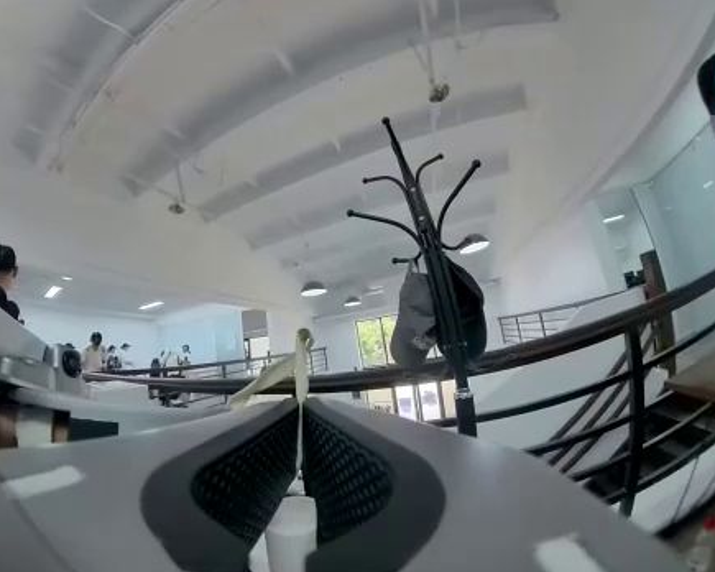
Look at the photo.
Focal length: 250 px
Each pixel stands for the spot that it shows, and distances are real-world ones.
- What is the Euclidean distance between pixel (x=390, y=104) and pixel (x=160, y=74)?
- 2.52 m
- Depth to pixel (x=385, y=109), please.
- 2.71 m
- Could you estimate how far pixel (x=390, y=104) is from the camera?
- 2.65 m
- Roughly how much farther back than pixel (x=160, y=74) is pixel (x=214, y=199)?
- 2.05 m
